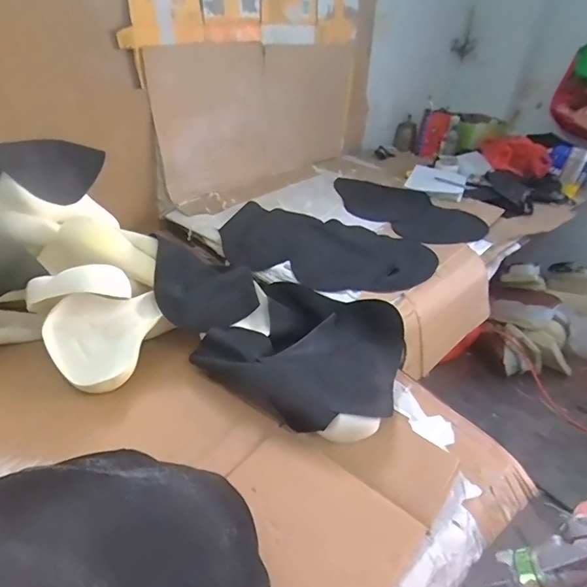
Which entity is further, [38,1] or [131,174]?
[131,174]

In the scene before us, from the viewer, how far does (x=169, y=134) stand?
4.516ft

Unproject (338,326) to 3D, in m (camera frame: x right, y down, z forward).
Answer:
(0.098, 0.071, 0.972)

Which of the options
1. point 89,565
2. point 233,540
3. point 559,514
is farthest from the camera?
point 559,514

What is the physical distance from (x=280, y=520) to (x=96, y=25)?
1.166 metres

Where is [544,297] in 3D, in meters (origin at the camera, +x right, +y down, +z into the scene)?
(1.048, 0.015, 1.872)

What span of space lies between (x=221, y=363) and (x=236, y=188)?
883 millimetres

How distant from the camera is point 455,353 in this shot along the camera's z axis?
1904 millimetres

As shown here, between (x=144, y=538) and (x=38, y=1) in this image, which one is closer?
(x=144, y=538)

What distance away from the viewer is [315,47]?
1.489m

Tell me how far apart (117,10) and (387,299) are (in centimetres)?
94.7

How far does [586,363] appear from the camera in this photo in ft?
6.391

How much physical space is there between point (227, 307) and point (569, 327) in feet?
5.457

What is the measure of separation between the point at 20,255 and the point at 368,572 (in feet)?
2.533

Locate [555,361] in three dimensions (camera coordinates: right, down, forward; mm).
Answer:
(1114, 291, 1909)

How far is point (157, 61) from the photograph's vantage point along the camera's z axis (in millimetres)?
1253

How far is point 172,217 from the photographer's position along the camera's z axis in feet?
4.257

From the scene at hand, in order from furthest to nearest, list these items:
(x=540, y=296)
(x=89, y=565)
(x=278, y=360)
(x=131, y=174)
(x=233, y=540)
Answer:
(x=540, y=296)
(x=131, y=174)
(x=278, y=360)
(x=233, y=540)
(x=89, y=565)

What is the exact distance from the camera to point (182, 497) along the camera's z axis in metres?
0.563

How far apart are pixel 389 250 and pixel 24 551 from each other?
0.944 metres

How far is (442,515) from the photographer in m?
0.714

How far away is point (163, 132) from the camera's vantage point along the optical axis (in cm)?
136.2

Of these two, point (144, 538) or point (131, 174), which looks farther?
point (131, 174)
